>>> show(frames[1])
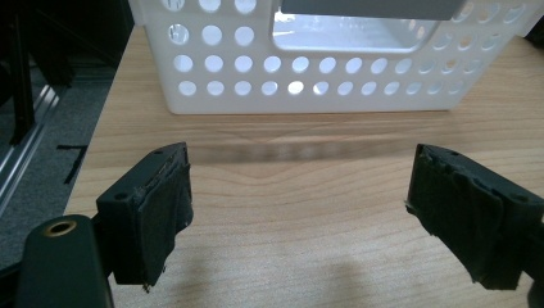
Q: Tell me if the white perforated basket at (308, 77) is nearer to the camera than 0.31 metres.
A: Yep
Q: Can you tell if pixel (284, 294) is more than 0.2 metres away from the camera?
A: Nope
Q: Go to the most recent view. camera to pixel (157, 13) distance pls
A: 0.121 metres
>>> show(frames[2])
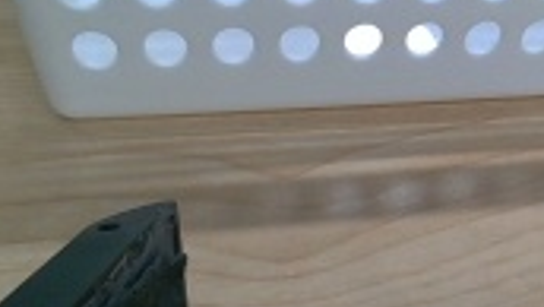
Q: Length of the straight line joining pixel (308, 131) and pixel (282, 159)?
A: 0.012 metres
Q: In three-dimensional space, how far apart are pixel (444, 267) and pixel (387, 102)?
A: 0.054 metres
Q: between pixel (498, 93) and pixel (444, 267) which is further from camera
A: Pixel (498, 93)
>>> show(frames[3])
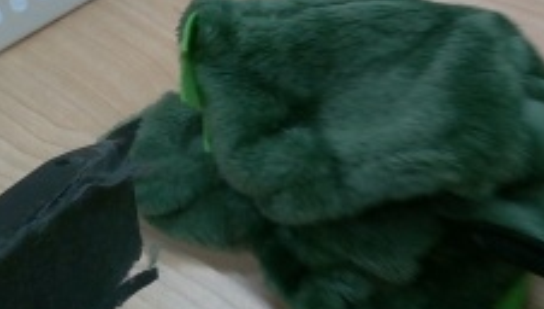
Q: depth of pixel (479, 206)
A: 0.143 metres
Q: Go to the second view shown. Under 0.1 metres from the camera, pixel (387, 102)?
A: Nope
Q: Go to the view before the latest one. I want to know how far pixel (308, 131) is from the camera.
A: 0.175 metres
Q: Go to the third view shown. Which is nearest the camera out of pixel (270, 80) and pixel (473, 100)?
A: Pixel (473, 100)
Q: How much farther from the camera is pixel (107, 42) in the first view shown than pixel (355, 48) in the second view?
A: 0.979 metres
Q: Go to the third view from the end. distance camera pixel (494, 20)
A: 0.140 metres
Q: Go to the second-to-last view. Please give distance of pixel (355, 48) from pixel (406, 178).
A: 0.034 metres
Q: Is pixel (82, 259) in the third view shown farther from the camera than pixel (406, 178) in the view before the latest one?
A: Nope
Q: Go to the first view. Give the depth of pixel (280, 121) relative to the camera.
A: 0.172 metres
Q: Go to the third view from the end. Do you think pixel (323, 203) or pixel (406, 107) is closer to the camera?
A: Pixel (323, 203)
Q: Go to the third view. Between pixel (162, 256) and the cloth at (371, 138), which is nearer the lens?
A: The cloth at (371, 138)
